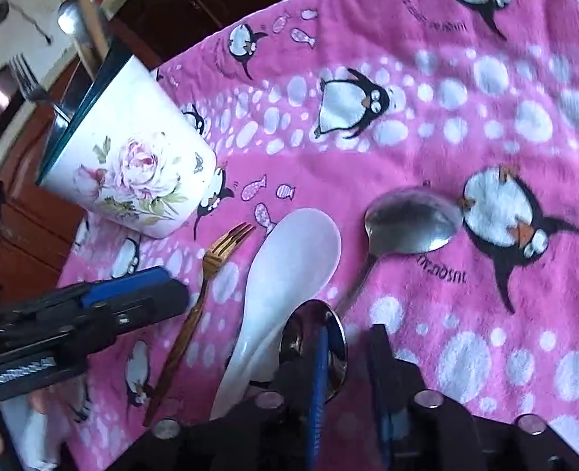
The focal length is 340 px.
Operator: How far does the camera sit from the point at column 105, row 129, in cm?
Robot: 17.8
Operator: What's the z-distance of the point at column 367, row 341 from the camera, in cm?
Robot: 11.5
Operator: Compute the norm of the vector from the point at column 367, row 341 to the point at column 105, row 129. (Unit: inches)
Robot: 7.4
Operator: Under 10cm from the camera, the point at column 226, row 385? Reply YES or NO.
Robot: NO.
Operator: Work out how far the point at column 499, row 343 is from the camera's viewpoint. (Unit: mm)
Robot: 92
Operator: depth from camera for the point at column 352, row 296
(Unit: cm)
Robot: 13.5
